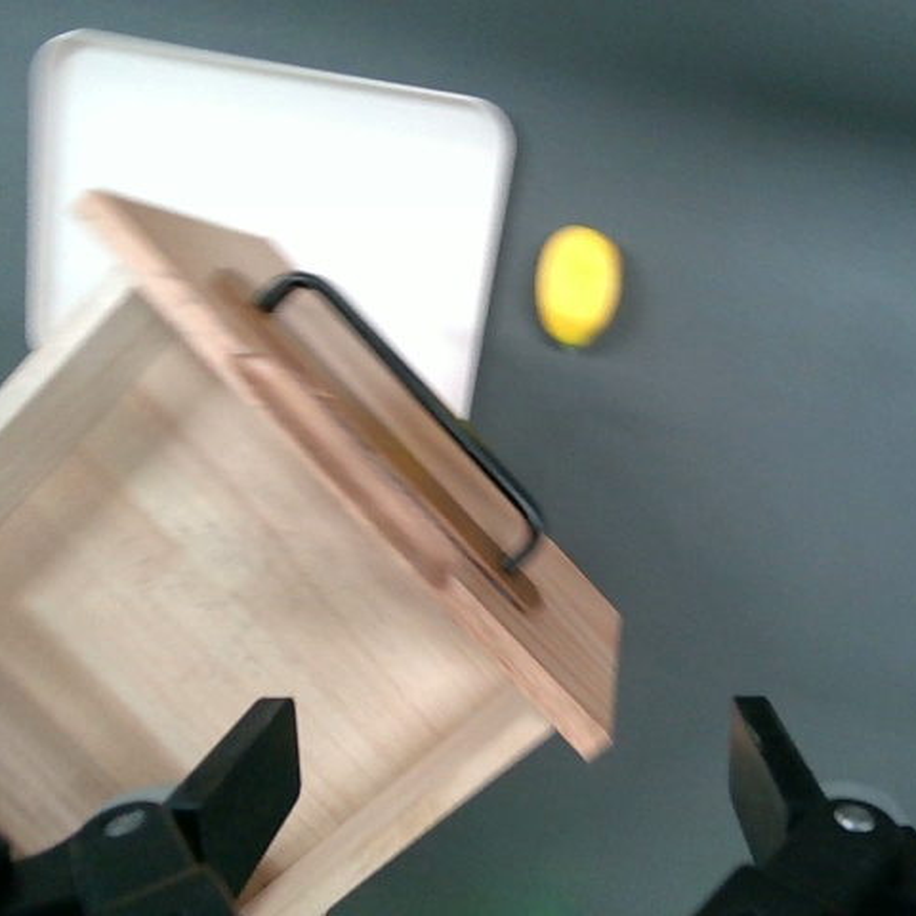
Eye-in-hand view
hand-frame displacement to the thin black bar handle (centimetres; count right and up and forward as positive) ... [-9.7, 10.6, 15.5]
